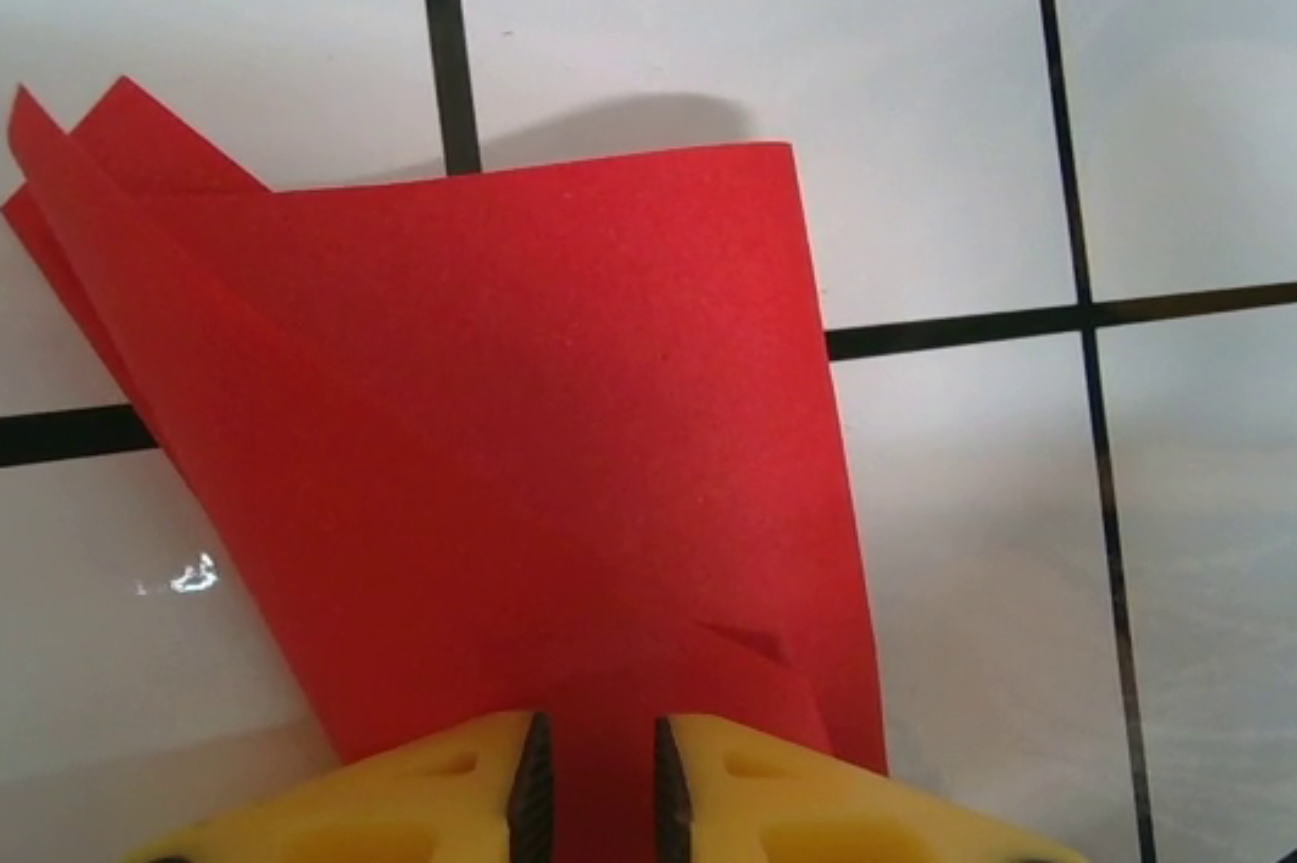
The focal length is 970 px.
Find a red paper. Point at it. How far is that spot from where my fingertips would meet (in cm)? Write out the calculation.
Where the fingertips would meet: pixel (602, 756), depth ≈ 9.4 cm
Red paper: pixel (503, 435), depth ≈ 9.2 cm
Ahead = object depth - fingertip depth = 9.2 - 9.4 = -0.2 cm
Right of the fingertips ≈ -0.9 cm
Down from the fingertips ≈ -3.1 cm
Straight-line distance = sqrt(ahead^2 + right^2 + down^2) = sqrt((-0.2)^2 + (-0.9)^2 + (-3.1)^2) = 3.2 cm
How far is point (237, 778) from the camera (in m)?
0.083
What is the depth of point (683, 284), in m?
0.101
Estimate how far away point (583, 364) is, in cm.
9.6
